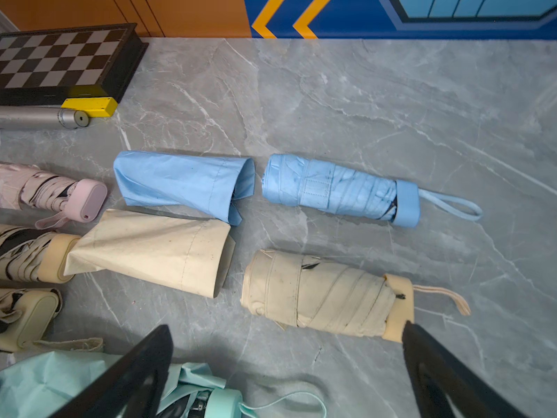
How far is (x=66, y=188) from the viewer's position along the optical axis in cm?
32.3

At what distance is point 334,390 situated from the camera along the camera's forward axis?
21.7cm

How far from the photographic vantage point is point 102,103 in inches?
16.29

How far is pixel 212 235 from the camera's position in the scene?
26.2 cm

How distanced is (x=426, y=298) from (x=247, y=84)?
391mm

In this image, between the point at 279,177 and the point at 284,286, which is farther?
the point at 279,177

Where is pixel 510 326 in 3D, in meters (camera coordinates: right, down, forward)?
(0.220, 0.104, 0.213)

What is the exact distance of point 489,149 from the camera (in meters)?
0.288

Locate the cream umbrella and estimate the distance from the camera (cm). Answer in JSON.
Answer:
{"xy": [322, 296], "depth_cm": 20.7}

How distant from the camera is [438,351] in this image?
74mm

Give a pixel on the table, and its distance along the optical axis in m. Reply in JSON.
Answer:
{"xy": [395, 108], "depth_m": 0.336}

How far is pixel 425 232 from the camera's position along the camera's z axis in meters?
0.260

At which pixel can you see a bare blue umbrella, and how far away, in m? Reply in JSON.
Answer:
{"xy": [337, 192], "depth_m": 0.254}

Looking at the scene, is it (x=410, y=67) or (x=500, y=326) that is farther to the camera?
(x=410, y=67)

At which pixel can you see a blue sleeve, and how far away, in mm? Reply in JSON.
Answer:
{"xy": [182, 180], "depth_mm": 287}

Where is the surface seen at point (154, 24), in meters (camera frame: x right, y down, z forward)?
(-0.267, -0.373, 0.514)

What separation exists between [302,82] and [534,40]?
0.376 m

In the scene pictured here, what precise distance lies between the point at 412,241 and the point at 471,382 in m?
0.219

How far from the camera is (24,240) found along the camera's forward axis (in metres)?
0.294

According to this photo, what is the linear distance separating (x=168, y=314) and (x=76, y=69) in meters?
0.444

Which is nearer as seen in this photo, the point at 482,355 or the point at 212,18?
the point at 482,355

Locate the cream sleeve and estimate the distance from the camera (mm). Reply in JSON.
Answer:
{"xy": [153, 249], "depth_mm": 258}
